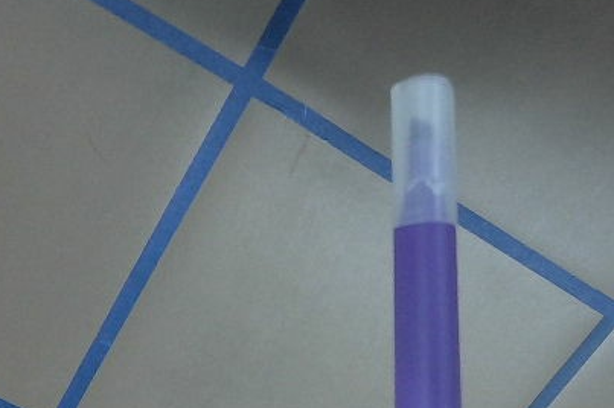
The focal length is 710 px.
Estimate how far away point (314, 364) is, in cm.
40.8
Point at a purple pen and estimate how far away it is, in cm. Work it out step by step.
Position in the image: (424, 166)
Edges: (395, 355), (457, 354)
Size in pixels = sqrt((457 - 395)^2 + (355 - 354)^2) = 62 px
True size ≈ 1.4 cm
Depth = focal length * true size / size in pixels = 710 * 1.4 / 62 = 16.0 cm
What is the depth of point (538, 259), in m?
0.387
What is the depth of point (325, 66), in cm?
34.7
